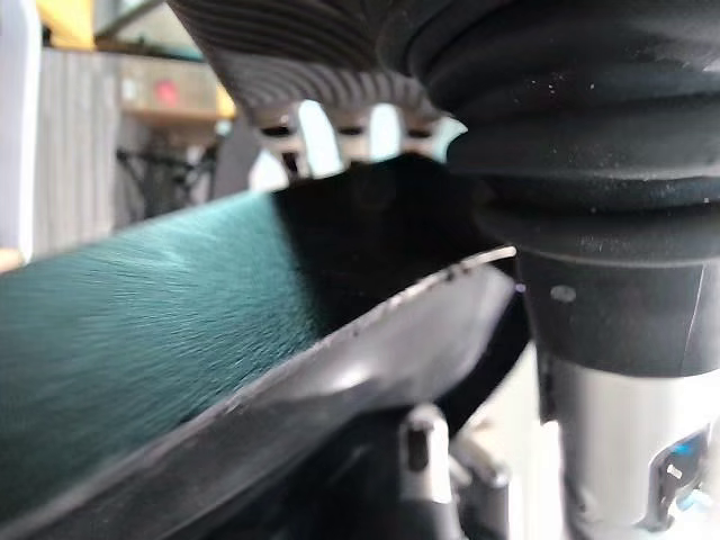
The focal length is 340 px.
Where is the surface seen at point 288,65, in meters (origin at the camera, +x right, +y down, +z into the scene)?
(-0.020, -0.051, 0.081)

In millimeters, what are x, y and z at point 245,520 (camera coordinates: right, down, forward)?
(-41, 80, 113)

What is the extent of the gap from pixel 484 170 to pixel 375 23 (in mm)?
34

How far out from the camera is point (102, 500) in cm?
8.8

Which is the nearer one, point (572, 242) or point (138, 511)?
point (572, 242)

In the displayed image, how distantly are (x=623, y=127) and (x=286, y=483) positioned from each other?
0.438 ft

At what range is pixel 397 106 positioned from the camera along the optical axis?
0.093 meters

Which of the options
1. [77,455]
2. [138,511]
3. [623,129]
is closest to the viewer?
[623,129]

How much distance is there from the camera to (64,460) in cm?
7.3

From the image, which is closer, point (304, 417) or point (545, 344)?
point (545, 344)

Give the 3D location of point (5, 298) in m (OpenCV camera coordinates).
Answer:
(-0.097, 0.005, 0.089)

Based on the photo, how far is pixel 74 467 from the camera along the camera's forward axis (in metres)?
0.072

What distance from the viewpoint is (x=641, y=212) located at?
0.055 metres

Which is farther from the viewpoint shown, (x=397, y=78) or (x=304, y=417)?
(x=304, y=417)

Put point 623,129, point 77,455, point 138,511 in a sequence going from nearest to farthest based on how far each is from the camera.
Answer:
point 623,129 → point 77,455 → point 138,511

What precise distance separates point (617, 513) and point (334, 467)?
90mm

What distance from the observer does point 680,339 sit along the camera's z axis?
6.1 cm

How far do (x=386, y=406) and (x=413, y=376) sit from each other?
1.6 centimetres

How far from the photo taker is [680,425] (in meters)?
0.068

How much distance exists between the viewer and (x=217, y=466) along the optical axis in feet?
0.347

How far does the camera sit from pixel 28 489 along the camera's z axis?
0.065m

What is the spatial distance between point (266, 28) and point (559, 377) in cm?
10.1

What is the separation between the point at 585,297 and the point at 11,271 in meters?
0.142
